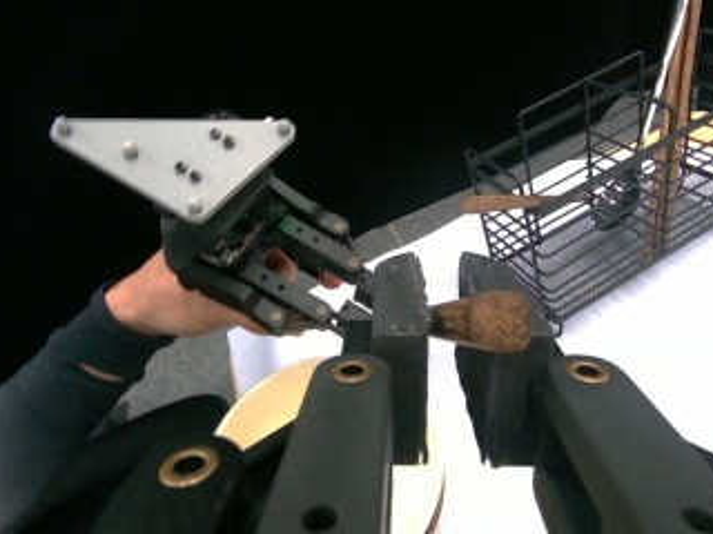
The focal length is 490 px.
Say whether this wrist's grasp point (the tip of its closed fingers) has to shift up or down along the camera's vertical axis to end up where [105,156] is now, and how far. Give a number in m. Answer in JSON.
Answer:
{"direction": "up", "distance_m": 0.053}

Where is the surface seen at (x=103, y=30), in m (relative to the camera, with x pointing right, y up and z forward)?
(-0.462, 0.436, 0.921)

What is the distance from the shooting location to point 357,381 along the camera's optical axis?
69 millimetres

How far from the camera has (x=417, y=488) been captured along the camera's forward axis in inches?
10.28

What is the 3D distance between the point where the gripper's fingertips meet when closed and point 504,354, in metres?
0.039

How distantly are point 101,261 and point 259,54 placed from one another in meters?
0.587

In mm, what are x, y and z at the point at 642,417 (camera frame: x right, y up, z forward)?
(36, -19, 58)

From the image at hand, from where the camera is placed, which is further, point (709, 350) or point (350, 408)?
point (709, 350)

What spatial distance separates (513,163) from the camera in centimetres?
141.8

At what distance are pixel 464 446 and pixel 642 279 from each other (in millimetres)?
195

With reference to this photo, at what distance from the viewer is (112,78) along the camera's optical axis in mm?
972

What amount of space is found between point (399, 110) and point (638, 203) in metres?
0.961

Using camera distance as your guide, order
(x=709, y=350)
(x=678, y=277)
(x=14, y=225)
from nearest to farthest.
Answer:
(x=709, y=350) → (x=678, y=277) → (x=14, y=225)

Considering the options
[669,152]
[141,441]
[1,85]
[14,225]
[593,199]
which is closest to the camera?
[669,152]

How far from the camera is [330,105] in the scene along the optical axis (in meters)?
1.175

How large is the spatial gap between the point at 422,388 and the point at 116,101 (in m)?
1.099

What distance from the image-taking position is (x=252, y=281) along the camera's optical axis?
0.823 ft

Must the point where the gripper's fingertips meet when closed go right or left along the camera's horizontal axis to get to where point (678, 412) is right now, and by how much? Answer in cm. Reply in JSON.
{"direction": "right", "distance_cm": 18.2}

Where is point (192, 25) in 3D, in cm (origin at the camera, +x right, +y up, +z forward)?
(-32.0, 47.7, 97.6)

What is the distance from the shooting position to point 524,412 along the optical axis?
7.5 cm

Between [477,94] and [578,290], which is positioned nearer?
[578,290]

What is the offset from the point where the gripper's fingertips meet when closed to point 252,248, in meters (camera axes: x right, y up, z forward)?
(-0.072, 0.016, 0.151)

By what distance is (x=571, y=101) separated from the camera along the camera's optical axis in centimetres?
136.9

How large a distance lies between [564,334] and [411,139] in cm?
101.5

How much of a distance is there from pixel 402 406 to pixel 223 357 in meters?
1.501

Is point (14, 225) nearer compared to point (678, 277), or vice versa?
point (678, 277)

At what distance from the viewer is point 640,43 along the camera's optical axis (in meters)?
1.328
